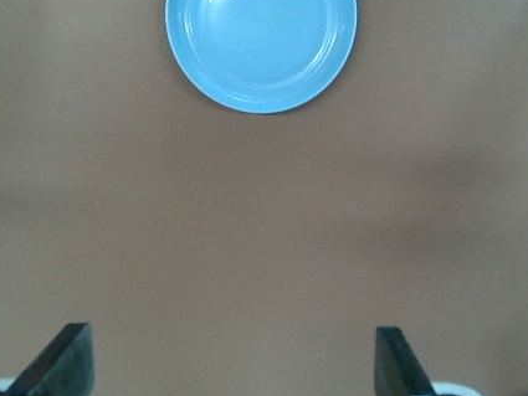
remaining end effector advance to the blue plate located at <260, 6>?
14.8 inches
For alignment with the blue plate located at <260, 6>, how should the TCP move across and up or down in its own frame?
0.1 inches to the right, 7.3 inches up
